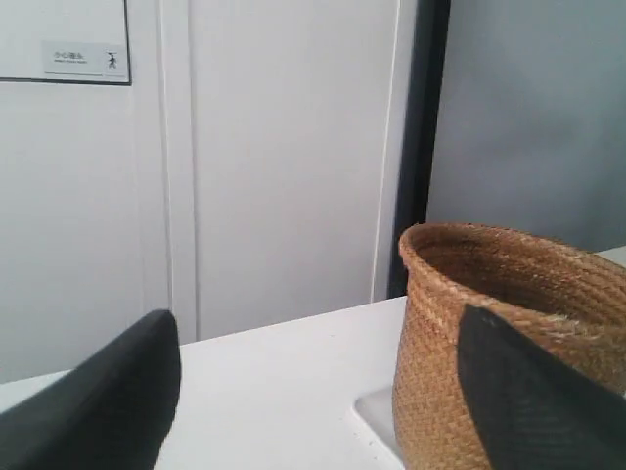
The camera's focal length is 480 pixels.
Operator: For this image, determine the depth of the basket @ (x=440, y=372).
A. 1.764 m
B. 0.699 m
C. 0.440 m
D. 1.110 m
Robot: C
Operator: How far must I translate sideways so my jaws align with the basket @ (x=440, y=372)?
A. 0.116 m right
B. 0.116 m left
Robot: A
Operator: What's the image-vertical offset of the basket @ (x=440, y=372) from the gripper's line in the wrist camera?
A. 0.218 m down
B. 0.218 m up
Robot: A
